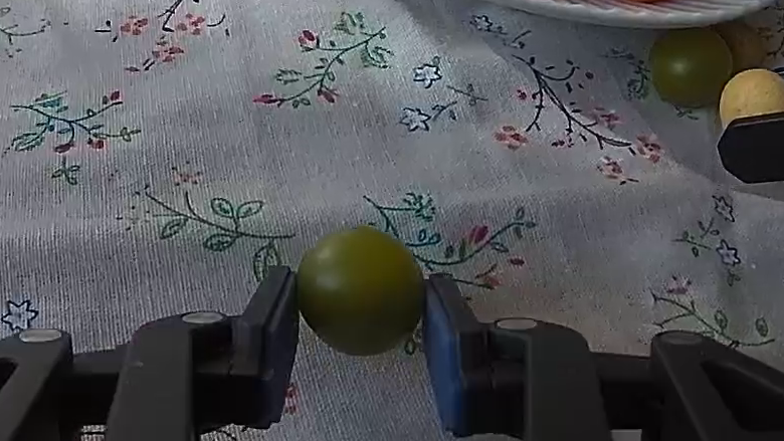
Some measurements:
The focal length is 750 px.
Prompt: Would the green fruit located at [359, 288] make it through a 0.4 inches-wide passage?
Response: no

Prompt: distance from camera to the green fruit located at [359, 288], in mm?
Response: 117 millimetres

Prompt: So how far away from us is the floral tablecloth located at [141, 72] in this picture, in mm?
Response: 181 millimetres

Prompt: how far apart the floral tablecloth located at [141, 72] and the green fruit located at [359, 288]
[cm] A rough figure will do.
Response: 9 centimetres

